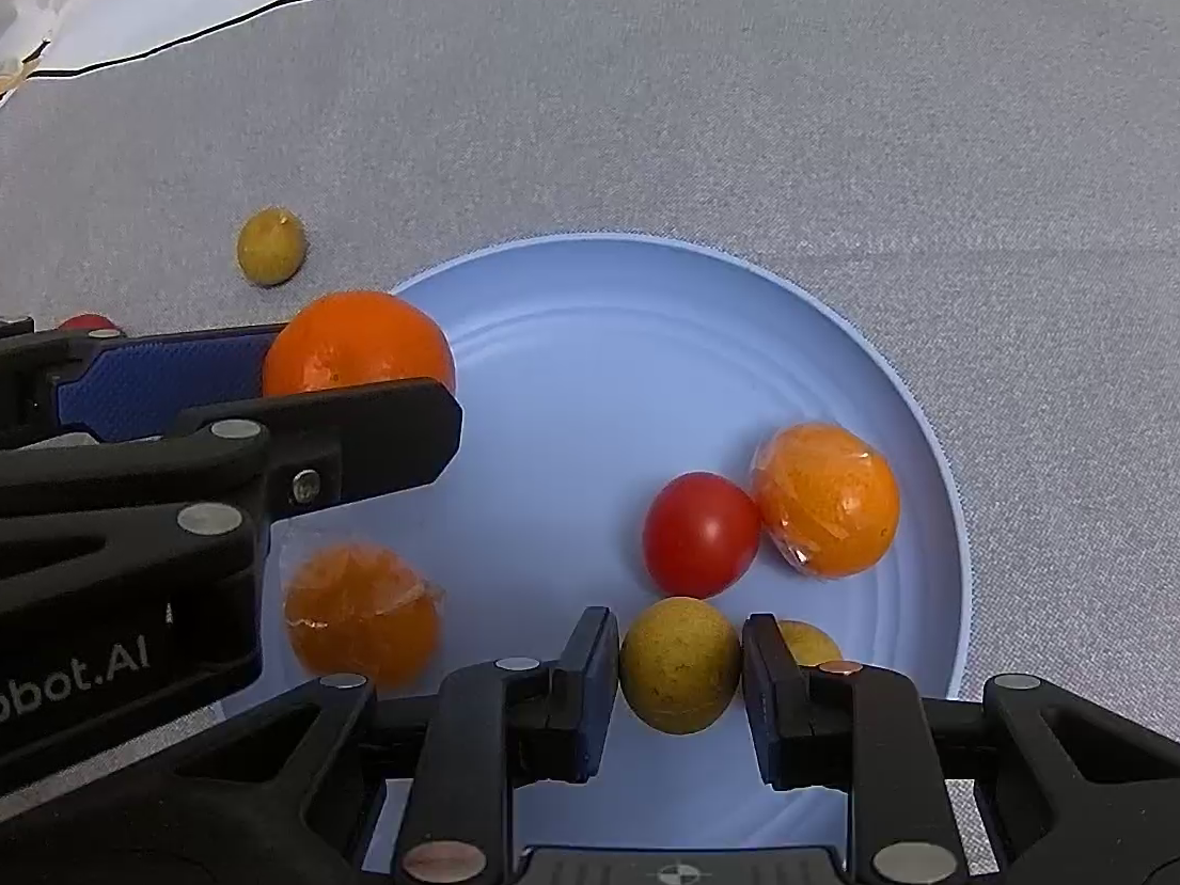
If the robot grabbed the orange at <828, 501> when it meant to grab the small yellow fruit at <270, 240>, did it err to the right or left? Right
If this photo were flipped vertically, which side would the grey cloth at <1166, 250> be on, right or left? Right
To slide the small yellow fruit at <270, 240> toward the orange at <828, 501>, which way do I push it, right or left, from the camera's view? Right
